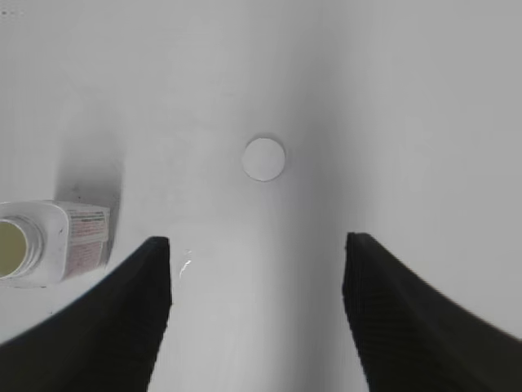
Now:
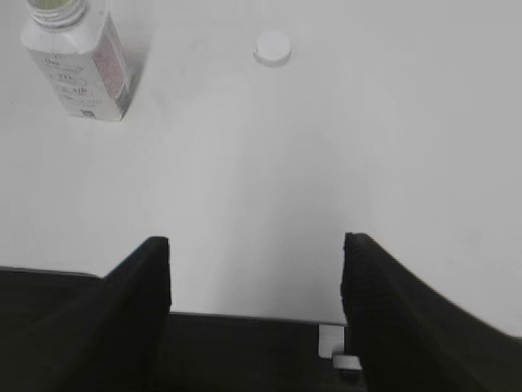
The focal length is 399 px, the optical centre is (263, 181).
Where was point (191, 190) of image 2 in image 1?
[191, 343]
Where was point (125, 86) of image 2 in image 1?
[104, 242]
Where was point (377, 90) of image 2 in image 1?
[385, 205]
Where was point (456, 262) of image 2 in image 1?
out of view
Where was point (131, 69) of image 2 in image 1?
[108, 197]
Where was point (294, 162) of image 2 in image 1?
[294, 304]
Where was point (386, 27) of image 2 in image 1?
[399, 111]
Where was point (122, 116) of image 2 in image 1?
[109, 262]
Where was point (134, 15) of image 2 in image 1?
[98, 120]
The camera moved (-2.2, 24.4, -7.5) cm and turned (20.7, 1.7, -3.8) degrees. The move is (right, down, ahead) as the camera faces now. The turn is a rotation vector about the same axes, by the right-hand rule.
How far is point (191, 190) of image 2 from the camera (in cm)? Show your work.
Same point in image 1: (191, 343)
Lens distortion: small
Without the rotation = (191, 343) rotated by (-20.7, -1.7, 3.8) degrees = (139, 545)
Disparity in y = 545 - 190 = 355 px
Pixels from centre = 545 - 181 = 364 px
Depth = (focal length × move down - pixels from centre × move ahead) / disparity = (399 × 24.4 - 364 × (-7.5)) / 355 = (9735.6 - (-2730)) / 355 = 12465.6 / 355 = 35.1 cm
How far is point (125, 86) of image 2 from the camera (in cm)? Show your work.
Same point in image 1: (104, 242)
Lens distortion: small
Without the rotation = (104, 242) rotated by (-20.7, -1.7, 3.8) degrees = (59, 394)
Disparity in y = 394 - 86 = 308 px
Pixels from centre = 394 - 181 = 213 px
Depth = (focal length × move down - pixels from centre × move ahead) / disparity = (399 × 24.4 - 213 × (-7.5)) / 308 = (9735.6 - (-1597.5)) / 308 = 11333.1 / 308 = 36.8 cm
